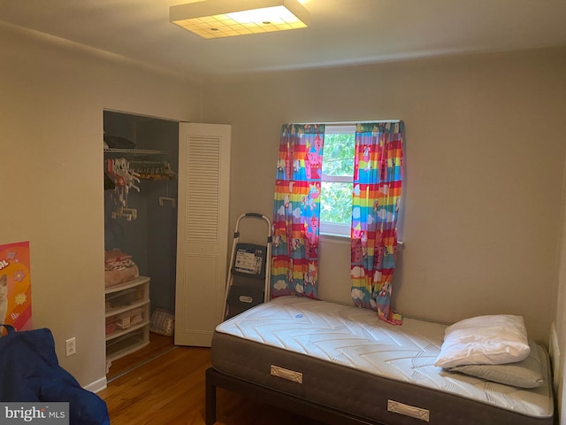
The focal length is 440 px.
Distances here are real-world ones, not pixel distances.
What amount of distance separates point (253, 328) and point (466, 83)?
2.09 metres

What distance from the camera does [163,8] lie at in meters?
2.06

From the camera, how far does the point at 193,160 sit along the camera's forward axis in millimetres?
3674

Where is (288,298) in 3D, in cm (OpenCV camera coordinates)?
(5, 68, 343)

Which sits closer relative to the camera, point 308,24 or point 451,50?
point 308,24

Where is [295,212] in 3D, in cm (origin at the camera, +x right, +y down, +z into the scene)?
(10, 0, 342)

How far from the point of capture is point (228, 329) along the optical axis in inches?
109

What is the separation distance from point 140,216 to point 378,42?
2.84 m

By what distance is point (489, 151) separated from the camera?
2.78 meters

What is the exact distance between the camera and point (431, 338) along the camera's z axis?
2729 mm

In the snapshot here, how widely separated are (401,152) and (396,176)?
17 cm

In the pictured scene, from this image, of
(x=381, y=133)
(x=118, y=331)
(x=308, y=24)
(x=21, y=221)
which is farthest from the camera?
(x=118, y=331)

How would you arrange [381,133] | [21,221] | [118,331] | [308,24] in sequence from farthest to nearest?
[118,331], [381,133], [21,221], [308,24]

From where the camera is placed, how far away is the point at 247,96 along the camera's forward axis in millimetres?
3646

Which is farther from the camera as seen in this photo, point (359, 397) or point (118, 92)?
point (118, 92)

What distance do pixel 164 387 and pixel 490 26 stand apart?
3078 mm

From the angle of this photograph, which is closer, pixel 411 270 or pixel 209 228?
pixel 411 270

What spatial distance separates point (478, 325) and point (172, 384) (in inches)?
84.5

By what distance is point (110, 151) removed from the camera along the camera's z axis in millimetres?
3633

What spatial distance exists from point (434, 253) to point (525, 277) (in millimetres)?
560

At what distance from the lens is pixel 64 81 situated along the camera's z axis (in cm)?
272

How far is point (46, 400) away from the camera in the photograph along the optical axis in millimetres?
2227

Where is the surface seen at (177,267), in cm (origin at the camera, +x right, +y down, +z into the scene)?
(-92, 48, 378)
